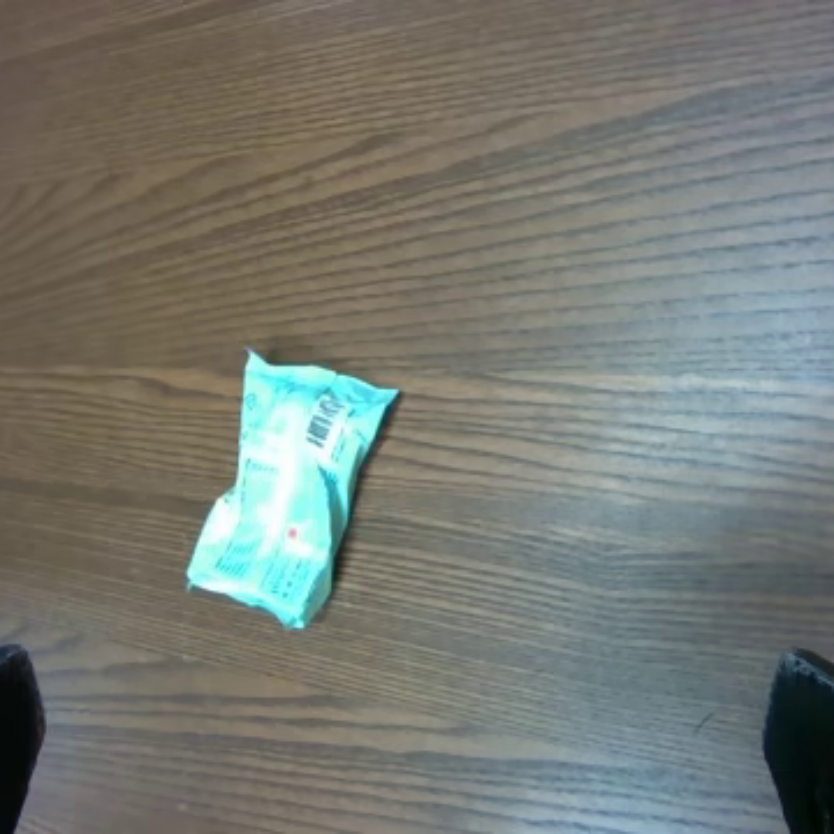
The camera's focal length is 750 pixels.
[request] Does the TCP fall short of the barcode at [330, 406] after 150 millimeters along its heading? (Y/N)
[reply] Y
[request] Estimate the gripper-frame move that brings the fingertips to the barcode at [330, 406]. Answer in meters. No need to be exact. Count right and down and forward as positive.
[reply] -0.03, 0.08, 0.26
